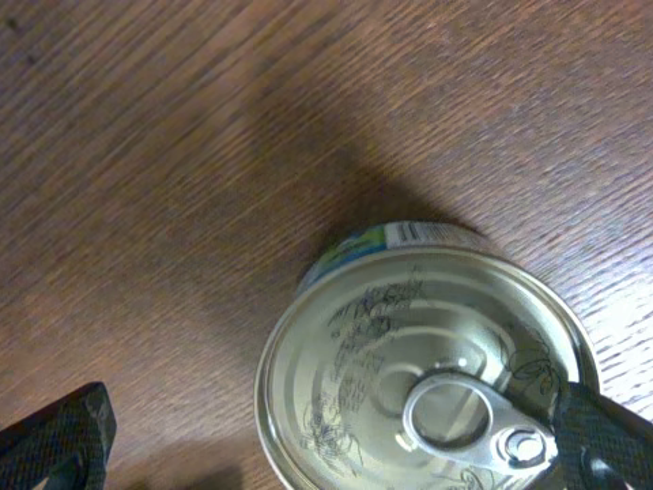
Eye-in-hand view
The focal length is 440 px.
alignment move for the tin can at (429, 347)?
A. right by 20 mm, up by 11 mm
B. left by 20 mm, up by 11 mm
A

Please tell me the depth of the tin can at (429, 347) as seen from the camera.
A. 208 mm
B. 95 mm
B

